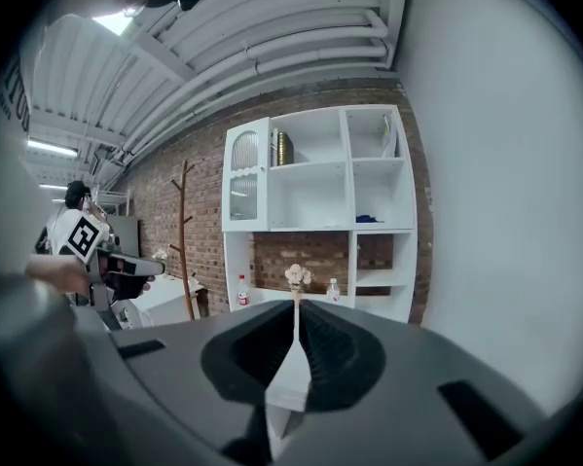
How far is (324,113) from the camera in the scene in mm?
651

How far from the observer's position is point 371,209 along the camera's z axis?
80.6 centimetres

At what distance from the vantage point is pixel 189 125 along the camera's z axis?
1.390 meters

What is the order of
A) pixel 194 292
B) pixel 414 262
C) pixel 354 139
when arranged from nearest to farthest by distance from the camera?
1. pixel 414 262
2. pixel 354 139
3. pixel 194 292

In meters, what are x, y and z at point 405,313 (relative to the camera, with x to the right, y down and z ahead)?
(0.553, 0.402, 0.559)

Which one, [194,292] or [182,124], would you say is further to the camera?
[182,124]

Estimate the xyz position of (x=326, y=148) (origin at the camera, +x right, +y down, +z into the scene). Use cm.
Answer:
(22.6, -55.1, 85.7)

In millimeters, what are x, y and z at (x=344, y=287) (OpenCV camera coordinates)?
(354, 372, 933)

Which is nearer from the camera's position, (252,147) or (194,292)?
(252,147)

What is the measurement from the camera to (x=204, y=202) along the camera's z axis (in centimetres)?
126.5

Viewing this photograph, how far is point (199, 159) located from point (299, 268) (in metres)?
1.476

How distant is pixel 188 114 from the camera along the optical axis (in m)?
1.161

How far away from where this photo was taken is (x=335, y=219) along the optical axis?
870 millimetres

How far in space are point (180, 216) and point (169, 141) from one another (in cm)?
168.6

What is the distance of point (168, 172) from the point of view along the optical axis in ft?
4.823

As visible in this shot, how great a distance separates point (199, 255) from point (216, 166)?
0.868m

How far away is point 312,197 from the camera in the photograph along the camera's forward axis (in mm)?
903

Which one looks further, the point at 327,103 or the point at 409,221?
the point at 327,103

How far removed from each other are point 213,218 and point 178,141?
129.6 cm

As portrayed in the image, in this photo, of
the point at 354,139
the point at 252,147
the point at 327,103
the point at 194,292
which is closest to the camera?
the point at 252,147

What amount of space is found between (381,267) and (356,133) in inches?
34.88

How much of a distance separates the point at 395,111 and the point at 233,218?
41.85 inches

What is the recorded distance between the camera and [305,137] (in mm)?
879
